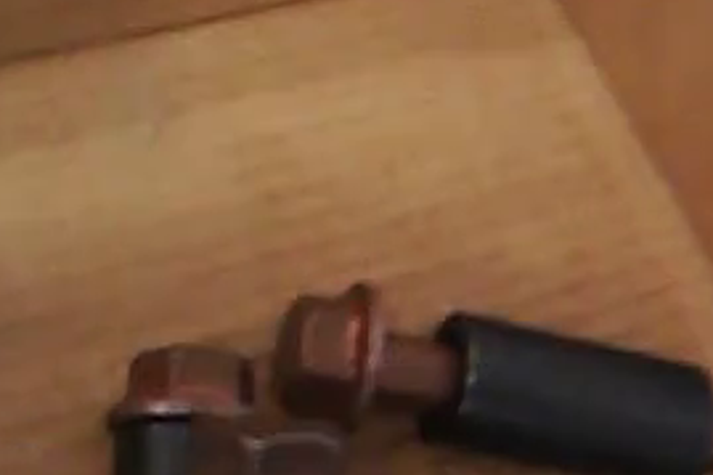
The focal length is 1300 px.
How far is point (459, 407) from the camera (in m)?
0.161
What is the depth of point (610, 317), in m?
0.187
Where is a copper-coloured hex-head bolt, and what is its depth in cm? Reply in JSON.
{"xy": [181, 380], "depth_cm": 15.0}
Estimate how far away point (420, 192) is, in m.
0.187
